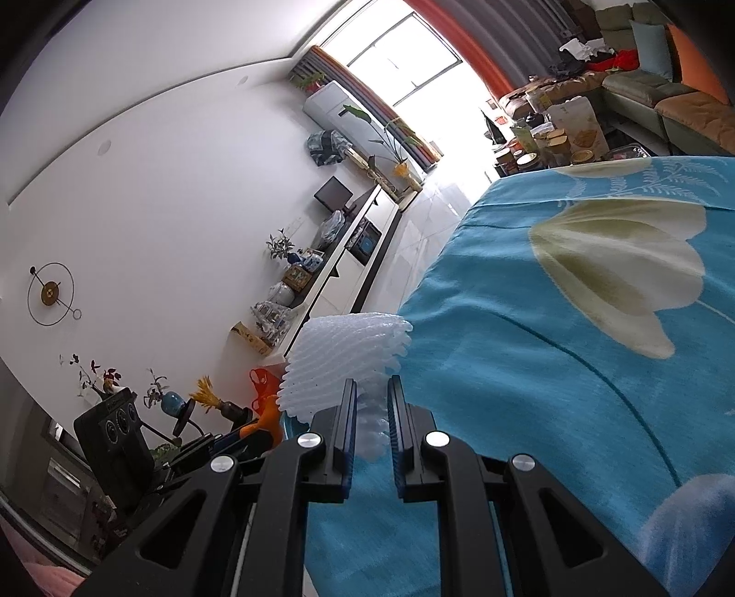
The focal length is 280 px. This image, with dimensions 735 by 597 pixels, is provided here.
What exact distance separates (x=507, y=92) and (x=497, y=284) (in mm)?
3138

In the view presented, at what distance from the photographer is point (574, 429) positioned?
0.10 metres

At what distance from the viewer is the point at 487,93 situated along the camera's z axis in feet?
7.44

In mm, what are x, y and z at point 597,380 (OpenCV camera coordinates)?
(111, 31, 103)

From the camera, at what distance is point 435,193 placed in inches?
94.41

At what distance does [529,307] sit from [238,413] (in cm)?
150.6

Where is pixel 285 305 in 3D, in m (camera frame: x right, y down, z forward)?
(-0.554, -0.082, 1.782)

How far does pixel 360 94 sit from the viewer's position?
7.983ft

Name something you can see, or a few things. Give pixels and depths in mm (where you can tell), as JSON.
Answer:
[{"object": "cloth", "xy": [528, 368], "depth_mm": 139}, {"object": "net", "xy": [349, 358]}]

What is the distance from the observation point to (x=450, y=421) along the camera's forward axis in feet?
0.51

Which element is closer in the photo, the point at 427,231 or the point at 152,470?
the point at 152,470

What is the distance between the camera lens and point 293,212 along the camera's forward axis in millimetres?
2145

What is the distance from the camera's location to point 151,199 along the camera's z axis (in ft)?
4.43

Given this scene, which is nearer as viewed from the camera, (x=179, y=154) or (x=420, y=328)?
(x=420, y=328)

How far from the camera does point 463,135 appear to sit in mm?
2817

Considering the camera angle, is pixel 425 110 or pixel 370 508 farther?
pixel 425 110

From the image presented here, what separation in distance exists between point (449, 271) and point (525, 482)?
213 mm

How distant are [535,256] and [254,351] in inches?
68.64
